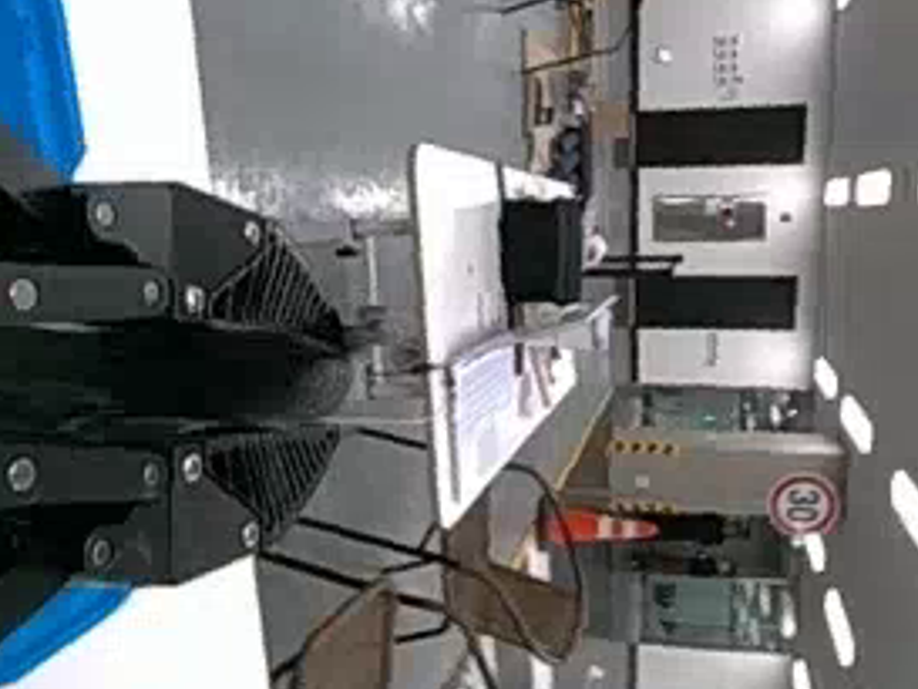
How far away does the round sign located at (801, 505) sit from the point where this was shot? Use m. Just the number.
5.11
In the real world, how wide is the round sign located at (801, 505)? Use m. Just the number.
0.49
